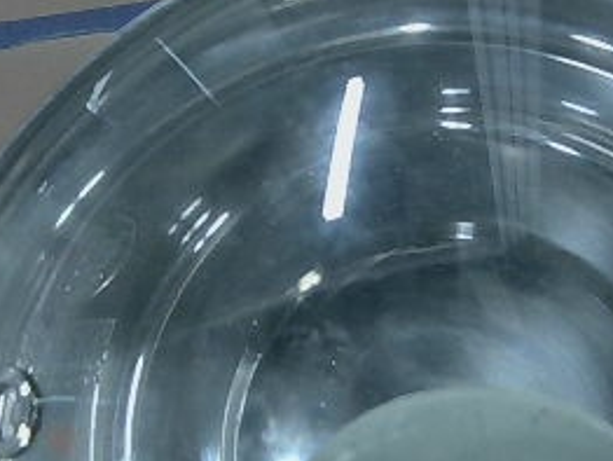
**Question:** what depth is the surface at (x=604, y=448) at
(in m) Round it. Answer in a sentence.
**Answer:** The range from the camera to the surface at (x=604, y=448) is 0.16 m.

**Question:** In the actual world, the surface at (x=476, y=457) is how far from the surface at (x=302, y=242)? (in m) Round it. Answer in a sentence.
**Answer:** The surface at (x=302, y=242) lies at a distance from the surface at (x=476, y=457) of about 0.12 m.

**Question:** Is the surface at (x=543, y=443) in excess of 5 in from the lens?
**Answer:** yep

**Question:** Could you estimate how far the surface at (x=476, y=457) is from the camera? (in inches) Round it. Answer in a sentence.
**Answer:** Relative to the camera, the surface at (x=476, y=457) sits at a depth of 6 in.

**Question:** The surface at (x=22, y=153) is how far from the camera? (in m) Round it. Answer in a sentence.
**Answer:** The estimated depth of the surface at (x=22, y=153) from the camera is 0.23 m.

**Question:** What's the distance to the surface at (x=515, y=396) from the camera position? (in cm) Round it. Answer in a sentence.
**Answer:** The distance from the camera to the surface at (x=515, y=396) is 17 cm.

